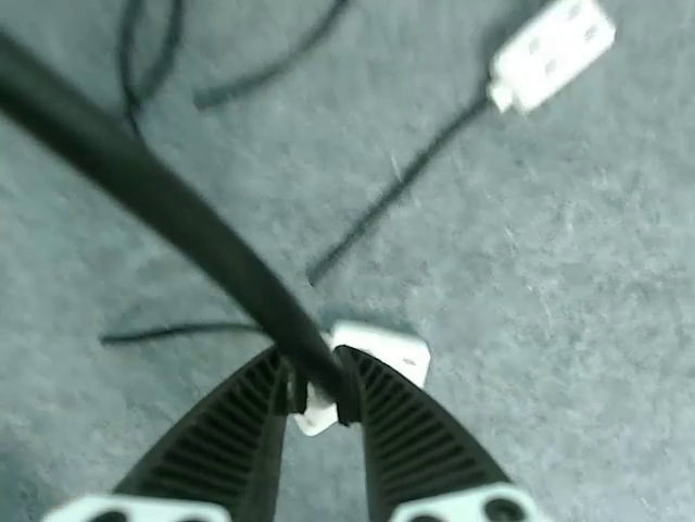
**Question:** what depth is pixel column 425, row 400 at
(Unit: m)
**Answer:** I'd estimate 0.102 m.

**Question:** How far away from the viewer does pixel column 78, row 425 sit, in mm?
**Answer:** Around 270 mm.

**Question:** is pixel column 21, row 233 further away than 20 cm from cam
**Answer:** yep

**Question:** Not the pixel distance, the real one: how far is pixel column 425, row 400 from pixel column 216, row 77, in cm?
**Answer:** It's about 20.7 cm.

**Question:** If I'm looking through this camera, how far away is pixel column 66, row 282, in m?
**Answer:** About 0.260 m from the camera.

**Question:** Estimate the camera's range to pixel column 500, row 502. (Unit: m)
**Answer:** About 0.075 m.

